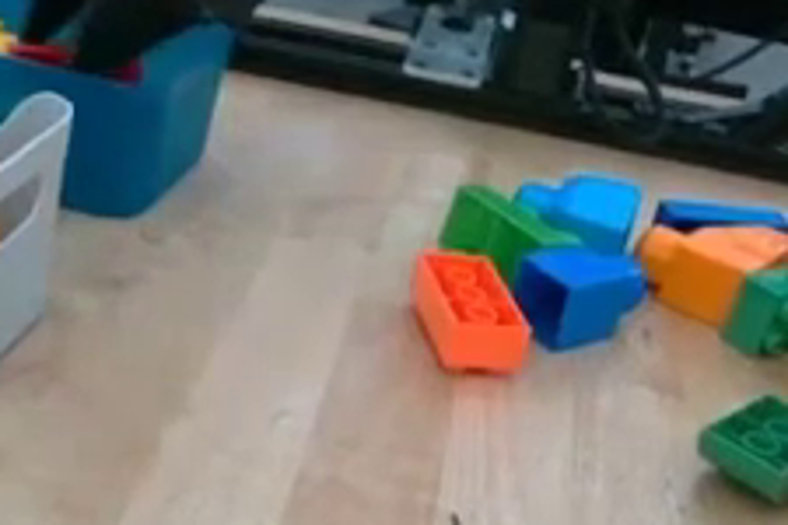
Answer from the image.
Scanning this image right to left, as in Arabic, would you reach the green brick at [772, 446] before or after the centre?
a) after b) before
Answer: b)
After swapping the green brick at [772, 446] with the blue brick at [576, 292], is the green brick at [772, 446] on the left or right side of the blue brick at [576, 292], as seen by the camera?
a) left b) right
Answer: a)
